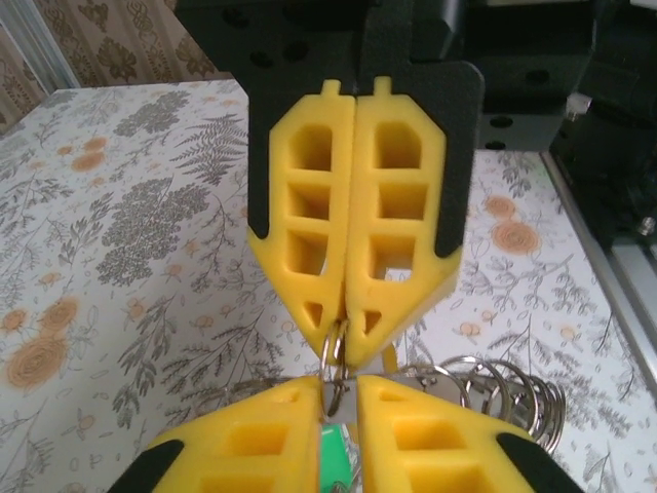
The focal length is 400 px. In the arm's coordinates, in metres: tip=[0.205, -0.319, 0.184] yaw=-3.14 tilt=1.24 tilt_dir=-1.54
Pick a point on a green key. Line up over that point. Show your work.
Green key: pixel (338, 452)
Spot straight below the gripper: (339, 393)
Gap right in the image ≈ -0.018 m
Gap up in the image ≈ 0.040 m (measured in the arm's xy plane; from this camera angle, the point appears below the landing spot)
Image right, in the arm's axes = (cos(yaw), sin(yaw)) = (cos(-3.14), sin(-3.14)) = (-1.000, -0.002)
Image up, in the arm's axes = (-sin(yaw), cos(yaw)) = (0.002, -1.000)
Move = gap right × image right + gap up × image up = -0.018 × (-1.000, -0.002) + 0.040 × (0.002, -1.000) = (0.018, -0.040) m
Goal = tip + move = (0.205, -0.319) + (0.018, -0.040) = (0.223, -0.359) m
Distance to move = √(0.018² + (-0.040)²) = 0.044 m
Lined up before moving (within 0.02 m)? 0.044 ≥ 0.02, so no
